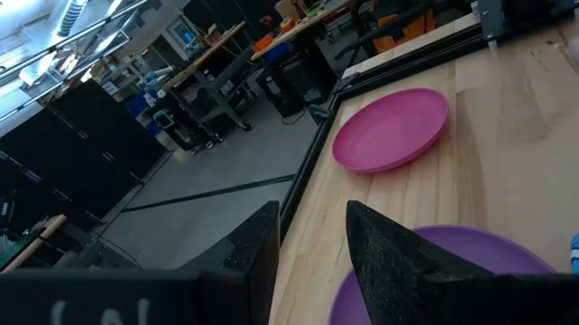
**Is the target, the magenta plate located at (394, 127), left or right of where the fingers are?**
right

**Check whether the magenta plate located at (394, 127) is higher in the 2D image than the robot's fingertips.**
yes

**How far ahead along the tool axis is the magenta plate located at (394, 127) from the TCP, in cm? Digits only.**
39.8

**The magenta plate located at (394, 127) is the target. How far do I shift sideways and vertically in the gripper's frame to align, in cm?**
right 16.6, down 5.5

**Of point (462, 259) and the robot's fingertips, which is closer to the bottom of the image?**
point (462, 259)

